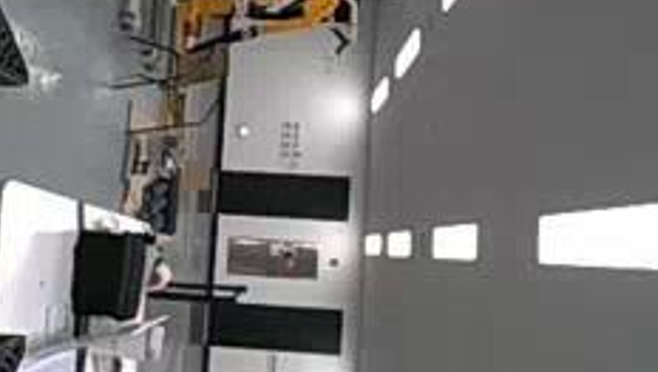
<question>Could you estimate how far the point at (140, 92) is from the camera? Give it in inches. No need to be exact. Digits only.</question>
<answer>190</answer>
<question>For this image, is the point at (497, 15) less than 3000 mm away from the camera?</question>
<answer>no</answer>
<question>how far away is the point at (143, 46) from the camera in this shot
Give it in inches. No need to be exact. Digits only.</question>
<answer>189</answer>
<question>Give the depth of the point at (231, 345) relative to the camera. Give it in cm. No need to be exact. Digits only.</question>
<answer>945</answer>
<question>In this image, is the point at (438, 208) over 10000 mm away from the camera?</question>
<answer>no</answer>
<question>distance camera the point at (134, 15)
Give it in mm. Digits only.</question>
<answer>4149</answer>
